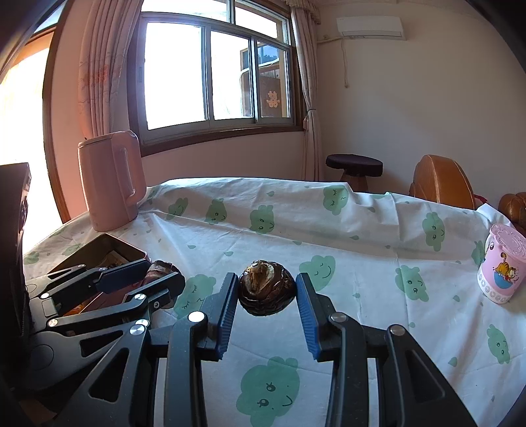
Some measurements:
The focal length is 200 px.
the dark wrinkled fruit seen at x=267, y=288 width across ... 33 millimetres
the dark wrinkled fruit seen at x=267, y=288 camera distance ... 109 millimetres
